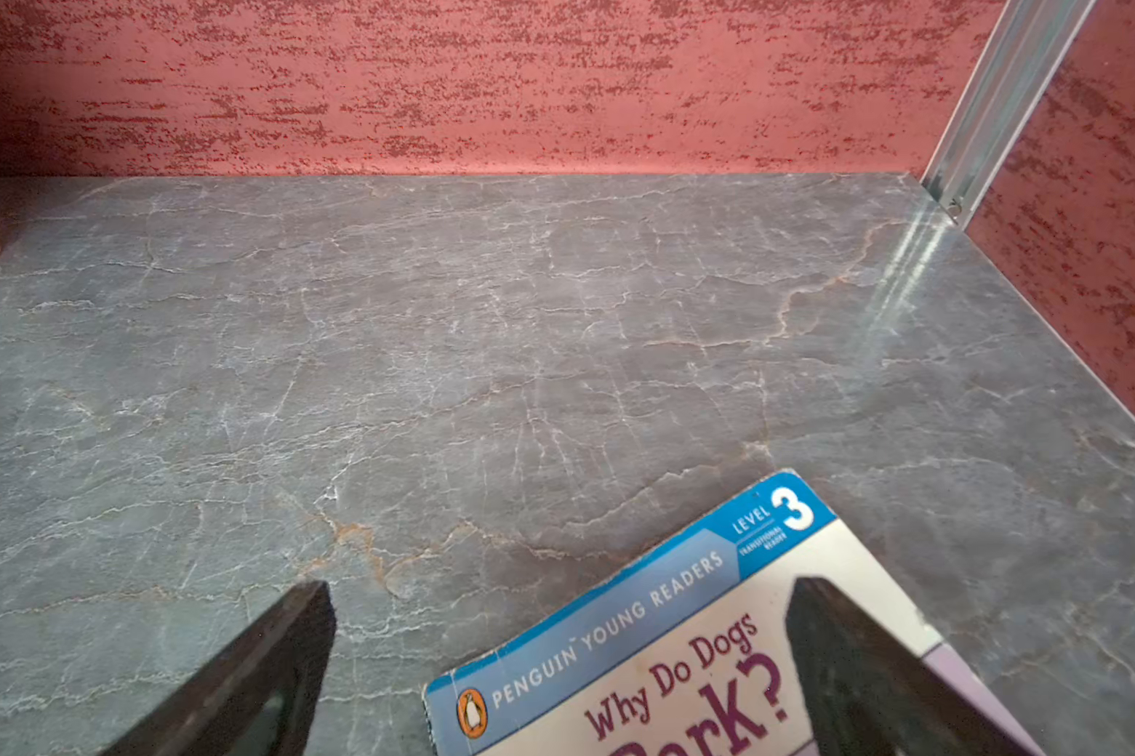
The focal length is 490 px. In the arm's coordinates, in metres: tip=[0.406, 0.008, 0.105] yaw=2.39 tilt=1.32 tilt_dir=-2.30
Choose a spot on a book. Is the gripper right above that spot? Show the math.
Book: at (650, 683)
Going straight down, the gripper lands at: (568, 730)
Offset right in the picture ≈ 0.027 m
Offset up in the picture ≈ 0.011 m
Picture right, in the arm's axes = (cos(yaw), sin(yaw)) = (cos(2.39), sin(2.39)) = (-0.731, 0.683)
Picture up, in the arm's axes = (-sin(yaw), cos(yaw)) = (-0.683, -0.731)
Move = offset right × picture right + offset up × picture up = 0.027 × (-0.731, 0.683) + 0.011 × (-0.683, -0.731) = (-0.027, 0.010) m
Goal = tip + move = (0.406, 0.008) + (-0.027, 0.010) = (0.379, 0.018) m
Distance to move = √((-0.027)² + 0.010²) = 0.029 m
Lined up (within 0.02 m)? 0.029 ≥ 0.02, so no
